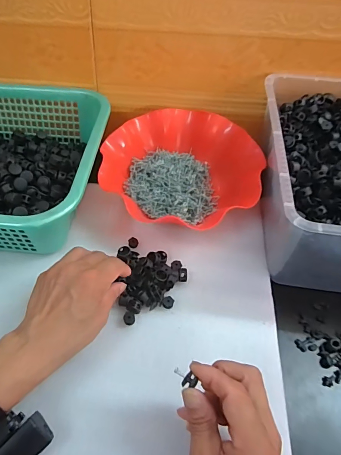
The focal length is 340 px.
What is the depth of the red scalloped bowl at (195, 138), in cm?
50.5
